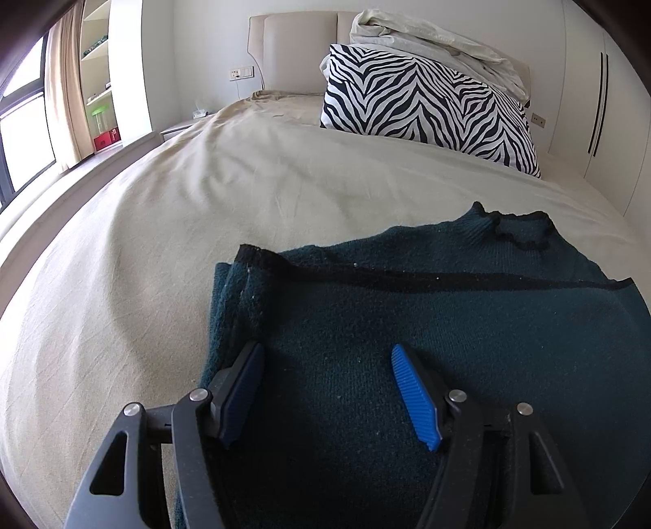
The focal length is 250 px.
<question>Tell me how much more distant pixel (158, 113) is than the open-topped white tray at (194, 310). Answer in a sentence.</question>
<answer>I can't see the open-topped white tray here.</answer>
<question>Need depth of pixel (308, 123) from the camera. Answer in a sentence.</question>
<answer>Measured from the camera, pixel (308, 123) is 19.3 inches away.</answer>
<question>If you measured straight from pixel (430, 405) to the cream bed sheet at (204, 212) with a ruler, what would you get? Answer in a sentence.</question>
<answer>The actual distance between pixel (430, 405) and the cream bed sheet at (204, 212) is close to 9.0 inches.</answer>
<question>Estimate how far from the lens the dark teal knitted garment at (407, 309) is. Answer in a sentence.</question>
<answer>Relative to the camera, the dark teal knitted garment at (407, 309) sits at a depth of 4.9 inches.</answer>
